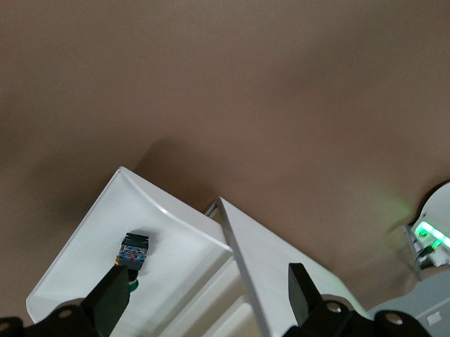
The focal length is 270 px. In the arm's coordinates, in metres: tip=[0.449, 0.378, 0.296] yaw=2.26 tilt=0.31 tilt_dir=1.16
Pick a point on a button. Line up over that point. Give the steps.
Button: pixel (134, 251)
Where the gripper would land: (191, 137)
Gap right in the image ≈ -0.089 m
Gap up in the image ≈ -0.129 m
Image right, in the arm's axes = (cos(yaw), sin(yaw)) = (cos(2.26), sin(2.26)) = (-0.636, 0.772)
Image up, in the arm's axes = (-sin(yaw), cos(yaw)) = (-0.772, -0.636)
Move = gap right · image right + gap up · image up = -0.089 · (-0.636, 0.772) + (-0.129) · (-0.772, -0.636) = (0.156, 0.013) m
New position = tip + move = (0.449, 0.378) + (0.156, 0.013) = (0.605, 0.391) m
Distance to move = √(0.156² + 0.013²) = 0.157 m
Lined up to begin with (within 0.02 m)? 0.157 ≥ 0.02, so no
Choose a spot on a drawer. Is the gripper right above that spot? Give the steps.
Drawer: pixel (91, 260)
Where the gripper would land: (191, 137)
Gap right in the image ≈ -0.154 m
Gap up in the image ≈ -0.148 m
Image right, in the arm's axes = (cos(yaw), sin(yaw)) = (cos(2.26), sin(2.26)) = (-0.636, 0.772)
Image up, in the arm's axes = (-sin(yaw), cos(yaw)) = (-0.772, -0.636)
Move = gap right · image right + gap up · image up = -0.154 · (-0.636, 0.772) + (-0.148) · (-0.772, -0.636) = (0.212, -0.025) m
New position = tip + move = (0.449, 0.378) + (0.212, -0.025) = (0.661, 0.353) m
Distance to move = √(0.212² + (-0.025)²) = 0.213 m
Lined up (within 0.02 m)? 0.213 ≥ 0.02, so no
